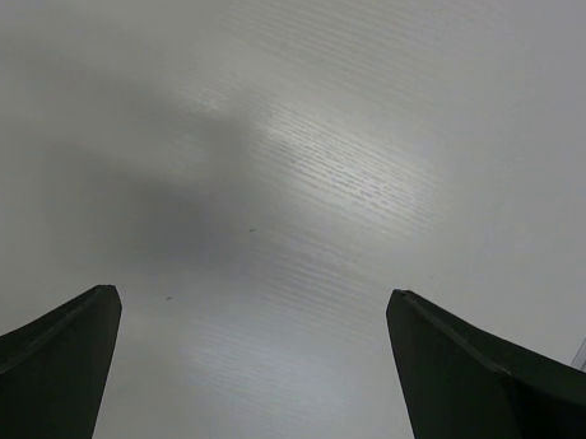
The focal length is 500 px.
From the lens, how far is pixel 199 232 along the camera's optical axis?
304 mm

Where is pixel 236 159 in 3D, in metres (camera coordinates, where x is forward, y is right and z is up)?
(0.299, -0.034, 0.036)

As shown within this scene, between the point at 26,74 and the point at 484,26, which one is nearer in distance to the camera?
the point at 26,74

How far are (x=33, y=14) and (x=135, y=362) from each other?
0.707 feet

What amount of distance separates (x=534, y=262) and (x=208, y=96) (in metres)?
0.232

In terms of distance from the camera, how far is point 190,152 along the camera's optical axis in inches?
11.59

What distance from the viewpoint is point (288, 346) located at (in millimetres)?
324

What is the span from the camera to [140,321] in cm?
30.9

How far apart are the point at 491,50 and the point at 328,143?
11.0 centimetres

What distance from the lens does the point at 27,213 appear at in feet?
0.950

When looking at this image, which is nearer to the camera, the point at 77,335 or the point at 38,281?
the point at 77,335

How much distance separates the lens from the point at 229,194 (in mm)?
302

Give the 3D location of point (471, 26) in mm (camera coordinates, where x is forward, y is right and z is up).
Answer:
(300, 104, 113)

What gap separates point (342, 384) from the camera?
0.333m

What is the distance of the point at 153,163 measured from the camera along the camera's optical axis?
29.3cm

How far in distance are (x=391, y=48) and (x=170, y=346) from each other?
22.7cm

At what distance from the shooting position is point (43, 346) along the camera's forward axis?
0.314 feet

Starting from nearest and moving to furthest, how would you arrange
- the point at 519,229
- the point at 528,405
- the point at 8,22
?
the point at 528,405
the point at 8,22
the point at 519,229

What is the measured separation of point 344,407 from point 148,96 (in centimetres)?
23.6

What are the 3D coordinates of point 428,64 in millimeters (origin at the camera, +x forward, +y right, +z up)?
(301, 79, 91)

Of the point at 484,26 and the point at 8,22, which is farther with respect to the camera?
the point at 484,26

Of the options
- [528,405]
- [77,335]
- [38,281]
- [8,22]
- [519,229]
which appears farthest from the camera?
[519,229]

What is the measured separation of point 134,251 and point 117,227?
18 mm
